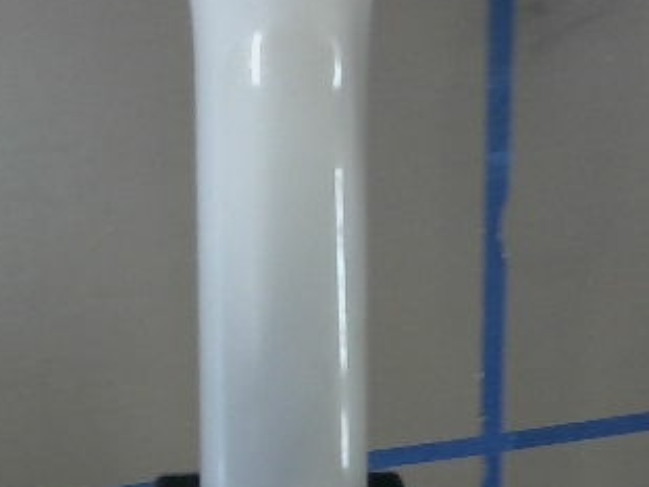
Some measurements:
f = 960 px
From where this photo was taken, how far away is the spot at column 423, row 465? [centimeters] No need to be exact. about 45 cm
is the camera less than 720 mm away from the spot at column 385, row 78 yes
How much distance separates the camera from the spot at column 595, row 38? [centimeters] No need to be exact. about 37 cm
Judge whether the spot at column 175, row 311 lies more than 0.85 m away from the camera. no
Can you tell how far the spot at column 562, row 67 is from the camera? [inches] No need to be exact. about 15 in
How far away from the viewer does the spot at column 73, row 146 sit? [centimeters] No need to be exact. about 35 cm
